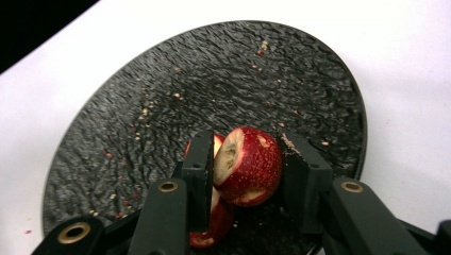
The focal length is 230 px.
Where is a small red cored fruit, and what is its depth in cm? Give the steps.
Location: (248, 160)
Edge pixels: (216, 156), (280, 178)
Span in pixels = √((280 − 216)² + (178 − 156)²) = 68 px
True span ≈ 2.5 cm
Distance from the camera = focal length × true span ÷ span in pixels = 230 × 2.5 ÷ 68 = 8.5 cm
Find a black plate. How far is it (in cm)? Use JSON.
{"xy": [211, 81], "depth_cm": 18.2}
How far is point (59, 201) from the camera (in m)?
0.151
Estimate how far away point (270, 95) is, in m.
0.153
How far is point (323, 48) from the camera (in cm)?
14.6
